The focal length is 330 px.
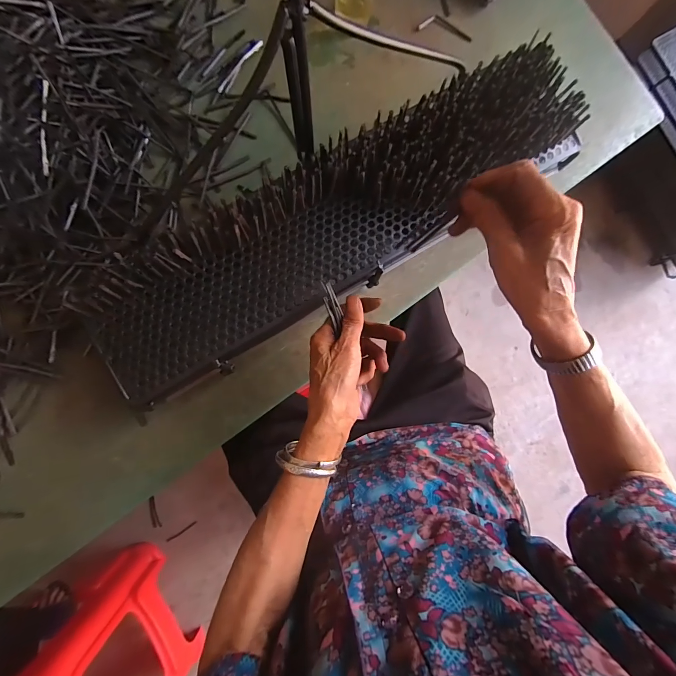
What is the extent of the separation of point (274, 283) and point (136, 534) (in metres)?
1.038

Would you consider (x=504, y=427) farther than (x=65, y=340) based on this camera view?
Yes

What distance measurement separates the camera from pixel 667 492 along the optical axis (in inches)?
10.61

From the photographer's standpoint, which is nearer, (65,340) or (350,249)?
(350,249)

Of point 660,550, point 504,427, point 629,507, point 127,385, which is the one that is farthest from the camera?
point 504,427

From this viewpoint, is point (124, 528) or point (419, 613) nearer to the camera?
point (419, 613)

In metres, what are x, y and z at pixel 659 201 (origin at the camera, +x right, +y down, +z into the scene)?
(1.034, -0.437, 1.032)

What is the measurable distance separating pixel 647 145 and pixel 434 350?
3.447ft

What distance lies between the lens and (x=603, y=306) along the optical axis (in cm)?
114.7

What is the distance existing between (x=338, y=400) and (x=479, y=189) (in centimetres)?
21.2

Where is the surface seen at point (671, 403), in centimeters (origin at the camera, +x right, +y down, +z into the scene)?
(126.0, 24.8, 118.6)

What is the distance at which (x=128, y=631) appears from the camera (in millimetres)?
1070

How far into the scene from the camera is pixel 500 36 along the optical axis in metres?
0.494

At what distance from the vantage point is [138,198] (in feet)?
1.406

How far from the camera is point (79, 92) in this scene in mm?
408

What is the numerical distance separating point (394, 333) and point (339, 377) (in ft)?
0.290

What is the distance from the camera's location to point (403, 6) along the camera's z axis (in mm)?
491

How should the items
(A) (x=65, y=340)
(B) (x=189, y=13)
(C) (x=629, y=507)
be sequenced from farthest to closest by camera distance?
(B) (x=189, y=13)
(A) (x=65, y=340)
(C) (x=629, y=507)

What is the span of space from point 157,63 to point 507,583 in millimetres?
677

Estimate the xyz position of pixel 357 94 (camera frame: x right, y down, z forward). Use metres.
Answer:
(0.029, -0.350, 0.483)

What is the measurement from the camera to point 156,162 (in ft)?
1.460

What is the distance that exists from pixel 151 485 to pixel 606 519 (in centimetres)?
49.7

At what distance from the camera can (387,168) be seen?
0.348 metres
